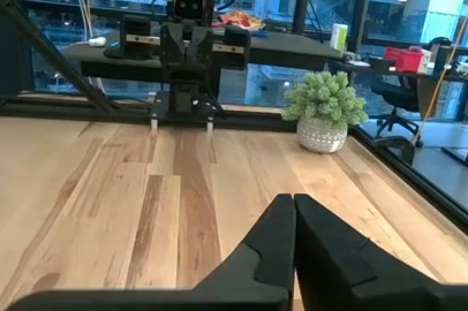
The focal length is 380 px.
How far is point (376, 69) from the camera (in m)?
2.33
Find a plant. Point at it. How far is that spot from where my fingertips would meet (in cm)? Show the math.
Where the fingertips would meet: at (298, 206), depth ≈ 10.9 cm
Plant: at (322, 98), depth ≈ 63.2 cm
Forward = object depth - fingertip depth = 63.2 - 10.9 = 52.3 cm
Right of the fingertips ≈ 9.0 cm
Down from the fingertips ≈ -9.3 cm
Straight-line distance = sqrt(forward^2 + right^2 + down^2) = sqrt(52.3^2 + 9.0^2 + (-9.3)^2) = 53.9 cm
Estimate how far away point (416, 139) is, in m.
3.42
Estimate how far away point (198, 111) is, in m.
0.74
